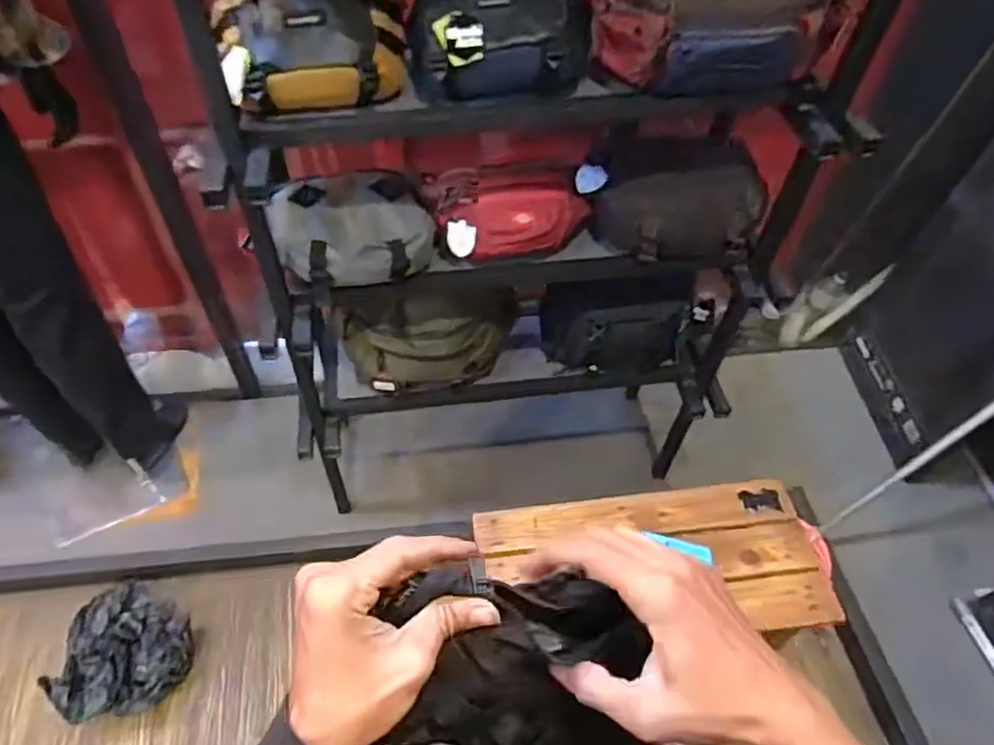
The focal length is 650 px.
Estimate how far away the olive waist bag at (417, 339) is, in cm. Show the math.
Edge pixels: (339, 330), (519, 310)
Real span ≈ 35.6 cm
Span in the image = sqrt((519 - 339)^2 + (330 - 310)^2) = 181 px
Depth = focal length * real span / span in the image = 650 * 35.6 / 181 = 127.8 cm
